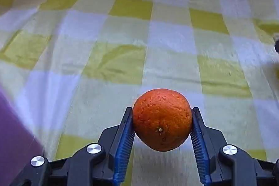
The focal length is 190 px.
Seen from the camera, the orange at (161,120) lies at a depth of 9.9 cm.
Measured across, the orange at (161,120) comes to 3.4 cm.
